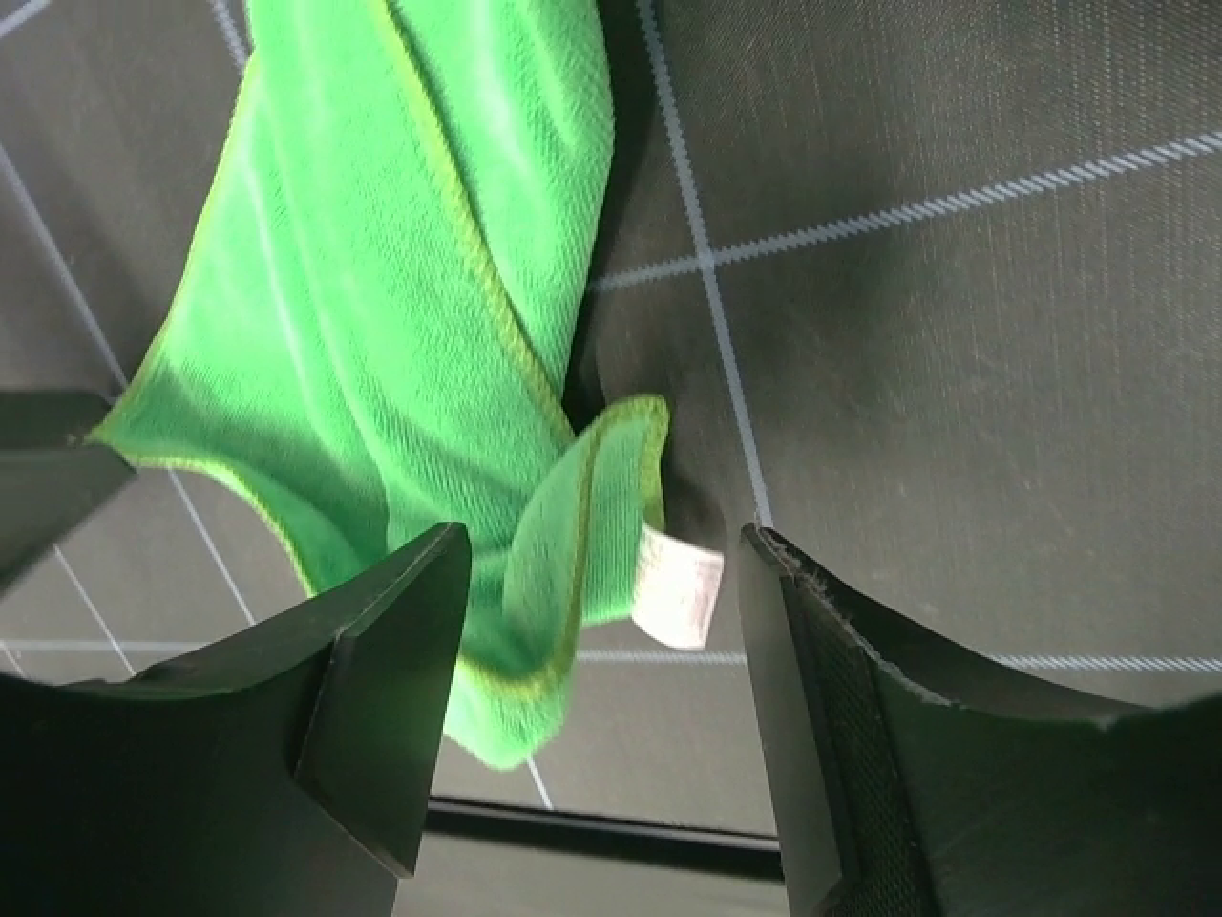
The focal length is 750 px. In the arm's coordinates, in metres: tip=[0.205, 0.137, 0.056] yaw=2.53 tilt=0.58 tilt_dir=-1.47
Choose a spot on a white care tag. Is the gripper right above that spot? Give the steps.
White care tag: at (676, 572)
Spot straight below the gripper: (662, 474)
Offset right in the picture ~ 0.007 m
Offset up in the picture ~ -0.022 m
Picture right, in the arm's axes = (cos(yaw), sin(yaw)) = (cos(2.53), sin(2.53)) = (-0.819, 0.574)
Picture up, in the arm's axes = (-sin(yaw), cos(yaw)) = (-0.574, -0.819)
Move = offset right * picture right + offset up * picture up = 0.007 * (-0.819, 0.574) + (-0.022) * (-0.574, -0.819) = (0.007, 0.022) m
Goal = tip + move = (0.205, 0.137) + (0.007, 0.022) = (0.212, 0.159) m
Distance to move = sqrt(0.007**2 + 0.022**2) = 0.023 m
Lined up (within 0.02 m)? 0.023 >= 0.02, so no
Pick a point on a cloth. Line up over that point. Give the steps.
Cloth: at (358, 358)
Spot straight below the gripper: (662, 474)
Offset right in the picture ~ -0.077 m
Offset up in the picture ~ 0.022 m
Picture right, in the arm's axes = (cos(yaw), sin(yaw)) = (cos(2.53), sin(2.53)) = (-0.819, 0.574)
Picture up, in the arm's axes = (-sin(yaw), cos(yaw)) = (-0.574, -0.819)
Move = offset right * picture right + offset up * picture up = -0.077 * (-0.819, 0.574) + 0.022 * (-0.574, -0.819) = (0.050, -0.062) m
Goal = tip + move = (0.205, 0.137) + (0.050, -0.062) = (0.255, 0.075) m
Distance to move = sqrt(0.050**2 + (-0.062)**2) = 0.080 m
Lined up to begin with (within 0.02 m)? 0.080 >= 0.02, so no
